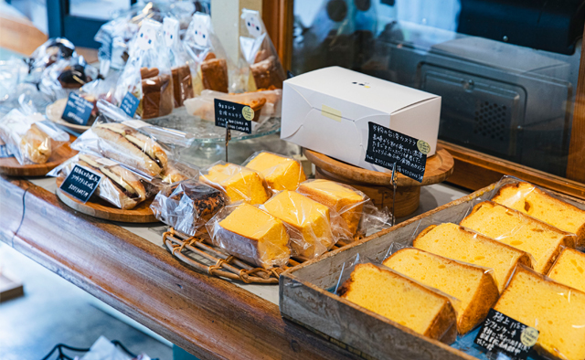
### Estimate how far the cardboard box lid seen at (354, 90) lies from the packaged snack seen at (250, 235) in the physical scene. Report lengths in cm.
28.1

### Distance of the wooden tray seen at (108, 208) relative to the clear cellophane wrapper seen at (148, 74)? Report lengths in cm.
29.7

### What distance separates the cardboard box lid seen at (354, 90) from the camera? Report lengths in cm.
117.9

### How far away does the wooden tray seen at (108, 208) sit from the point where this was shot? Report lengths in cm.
117.1

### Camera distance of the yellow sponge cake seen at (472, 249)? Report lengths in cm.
102.0

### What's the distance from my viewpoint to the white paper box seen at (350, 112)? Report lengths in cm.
114.7

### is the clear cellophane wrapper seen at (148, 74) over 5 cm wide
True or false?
True

